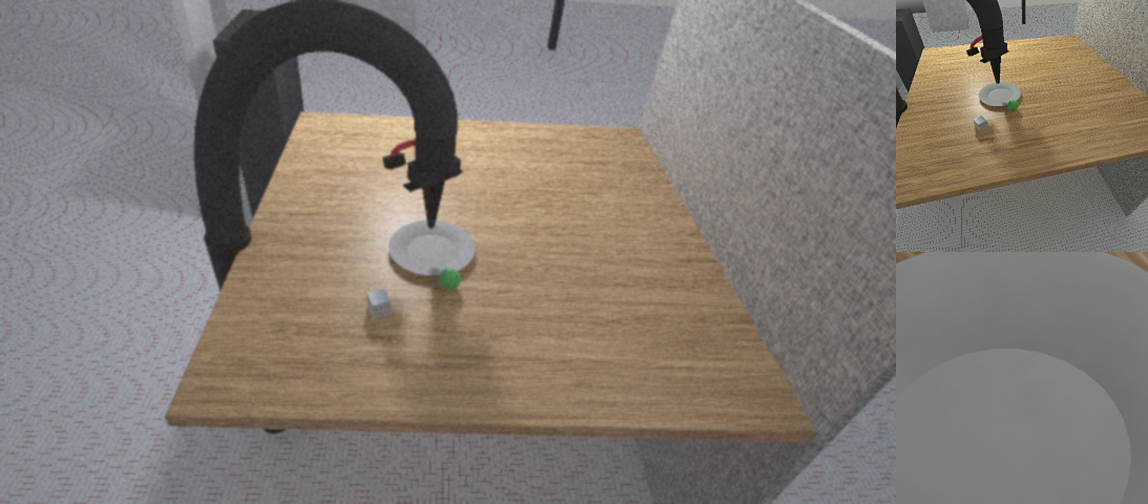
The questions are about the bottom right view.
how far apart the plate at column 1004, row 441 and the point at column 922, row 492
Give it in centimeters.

Approximately 3.8 cm.

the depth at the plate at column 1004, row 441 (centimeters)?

Approximately 17.6 cm.

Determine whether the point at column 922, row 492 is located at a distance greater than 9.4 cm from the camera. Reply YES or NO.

YES.

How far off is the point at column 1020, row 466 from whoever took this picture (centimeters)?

Approximately 18.1 cm.

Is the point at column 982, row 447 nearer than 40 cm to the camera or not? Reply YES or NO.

YES.

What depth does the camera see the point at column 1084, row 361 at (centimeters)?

Approximately 16.8 cm.

